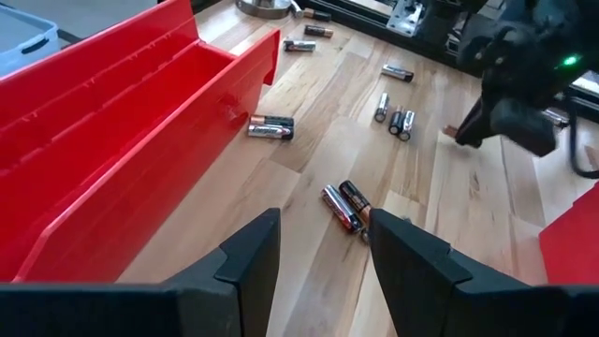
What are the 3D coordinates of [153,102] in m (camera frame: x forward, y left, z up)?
(0.300, 0.147, 0.069)

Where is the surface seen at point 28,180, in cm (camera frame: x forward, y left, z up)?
(20.9, 19.0, -0.6)

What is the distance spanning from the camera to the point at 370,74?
1.538ft

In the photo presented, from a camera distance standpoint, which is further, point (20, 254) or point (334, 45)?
point (334, 45)

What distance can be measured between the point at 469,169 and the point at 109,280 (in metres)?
0.381

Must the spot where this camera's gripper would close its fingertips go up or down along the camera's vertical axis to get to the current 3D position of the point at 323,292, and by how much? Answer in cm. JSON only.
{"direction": "down", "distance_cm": 7.6}

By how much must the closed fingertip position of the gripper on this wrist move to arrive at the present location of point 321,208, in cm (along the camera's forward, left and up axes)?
(18.0, -0.9, -1.6)

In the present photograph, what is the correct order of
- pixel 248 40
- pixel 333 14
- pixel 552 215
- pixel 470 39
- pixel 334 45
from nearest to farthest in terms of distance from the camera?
1. pixel 470 39
2. pixel 552 215
3. pixel 248 40
4. pixel 334 45
5. pixel 333 14

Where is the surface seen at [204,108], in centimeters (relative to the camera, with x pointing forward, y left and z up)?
(21.9, 7.0, 4.6)

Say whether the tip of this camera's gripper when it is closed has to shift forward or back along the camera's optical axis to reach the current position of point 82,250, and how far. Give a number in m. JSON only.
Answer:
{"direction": "forward", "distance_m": 0.045}

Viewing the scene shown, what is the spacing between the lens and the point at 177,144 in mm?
206

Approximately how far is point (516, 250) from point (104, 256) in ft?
1.171

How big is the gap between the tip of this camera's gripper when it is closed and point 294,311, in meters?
0.144

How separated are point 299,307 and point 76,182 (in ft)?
0.674

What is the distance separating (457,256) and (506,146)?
16.96 inches

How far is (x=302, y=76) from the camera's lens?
0.428 meters

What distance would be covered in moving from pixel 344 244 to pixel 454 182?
169 millimetres

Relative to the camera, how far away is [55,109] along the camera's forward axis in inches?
8.25

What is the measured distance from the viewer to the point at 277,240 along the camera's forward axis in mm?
96

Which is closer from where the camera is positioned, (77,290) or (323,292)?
(77,290)

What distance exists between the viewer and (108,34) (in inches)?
8.98

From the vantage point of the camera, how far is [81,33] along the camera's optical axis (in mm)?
1840

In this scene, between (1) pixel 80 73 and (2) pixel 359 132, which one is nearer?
(1) pixel 80 73

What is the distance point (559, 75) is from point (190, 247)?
359 millimetres

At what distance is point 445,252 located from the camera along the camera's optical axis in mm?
72

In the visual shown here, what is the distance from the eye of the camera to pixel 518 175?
38.1 centimetres

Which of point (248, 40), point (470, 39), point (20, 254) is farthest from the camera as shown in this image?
point (248, 40)
